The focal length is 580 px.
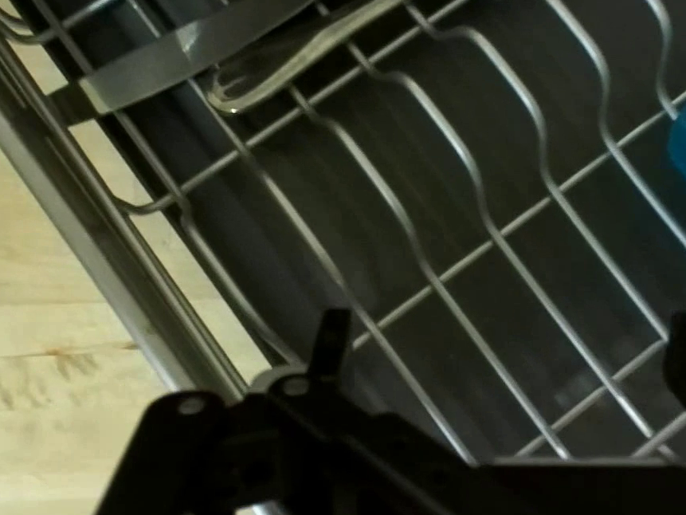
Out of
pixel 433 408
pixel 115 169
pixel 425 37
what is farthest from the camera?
pixel 115 169

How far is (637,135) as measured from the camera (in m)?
0.258

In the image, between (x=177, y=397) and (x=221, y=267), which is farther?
(x=221, y=267)

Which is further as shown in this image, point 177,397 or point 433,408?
point 433,408

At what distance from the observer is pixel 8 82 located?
0.196 meters

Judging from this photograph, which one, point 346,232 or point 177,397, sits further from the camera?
point 346,232

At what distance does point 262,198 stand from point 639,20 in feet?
0.636

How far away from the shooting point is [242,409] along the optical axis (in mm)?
117

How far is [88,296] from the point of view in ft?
0.923

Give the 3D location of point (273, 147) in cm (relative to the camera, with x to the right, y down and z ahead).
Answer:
(-3.0, -4.9, 26.3)

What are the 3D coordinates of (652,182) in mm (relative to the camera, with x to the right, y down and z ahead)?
(141, -34, 256)

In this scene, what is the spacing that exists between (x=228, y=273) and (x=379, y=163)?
0.269 ft

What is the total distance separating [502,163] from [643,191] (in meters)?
0.066

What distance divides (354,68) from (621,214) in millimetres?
138

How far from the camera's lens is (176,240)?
0.284 meters

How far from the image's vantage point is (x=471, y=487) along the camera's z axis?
79 millimetres

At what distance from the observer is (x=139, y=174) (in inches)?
10.20

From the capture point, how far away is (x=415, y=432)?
93 mm

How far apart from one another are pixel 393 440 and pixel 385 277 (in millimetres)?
166

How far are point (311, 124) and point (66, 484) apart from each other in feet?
0.630

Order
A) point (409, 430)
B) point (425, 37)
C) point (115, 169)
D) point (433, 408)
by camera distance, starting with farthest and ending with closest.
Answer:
1. point (115, 169)
2. point (425, 37)
3. point (433, 408)
4. point (409, 430)

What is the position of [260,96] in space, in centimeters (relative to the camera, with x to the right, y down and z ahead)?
(-3.3, -6.6, 24.8)

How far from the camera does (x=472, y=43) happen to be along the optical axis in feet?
0.874
